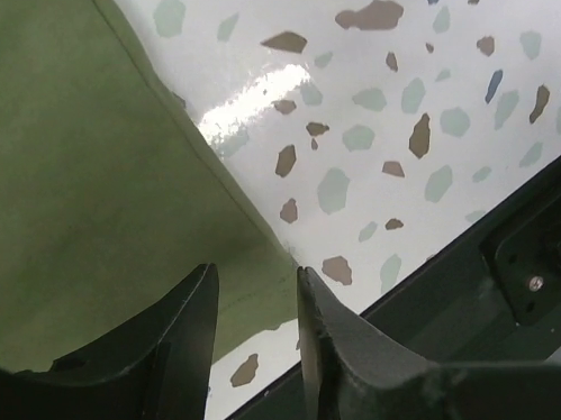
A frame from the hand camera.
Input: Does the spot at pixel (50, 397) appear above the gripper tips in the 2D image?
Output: No.
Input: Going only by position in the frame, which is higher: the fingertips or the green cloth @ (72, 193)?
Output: The green cloth @ (72, 193).
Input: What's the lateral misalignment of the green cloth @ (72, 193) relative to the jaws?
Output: 6.7 centimetres left.
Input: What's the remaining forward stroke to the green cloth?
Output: 2.7 centimetres.
